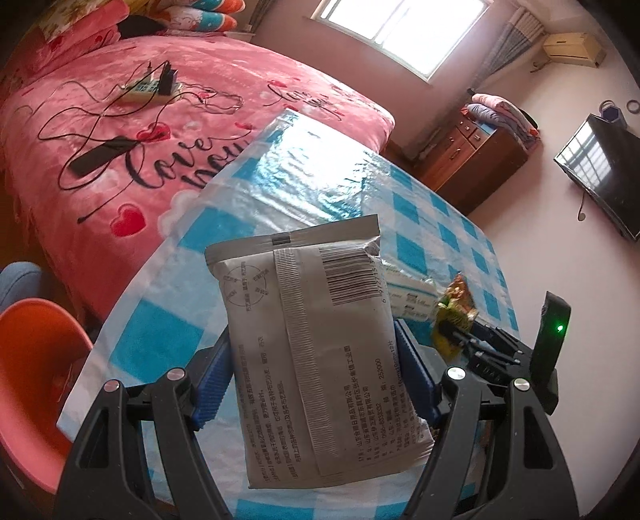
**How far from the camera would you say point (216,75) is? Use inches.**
That's 24.8 inches.

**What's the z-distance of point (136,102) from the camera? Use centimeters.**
Its depth is about 39.4 centimeters.

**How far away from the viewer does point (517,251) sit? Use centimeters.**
That's 93.0 centimeters.

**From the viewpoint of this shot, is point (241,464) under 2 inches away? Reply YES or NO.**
NO

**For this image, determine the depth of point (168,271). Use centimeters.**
The depth is 16.8 centimeters.

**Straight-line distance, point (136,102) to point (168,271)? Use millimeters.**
It comes to 579 millimeters.

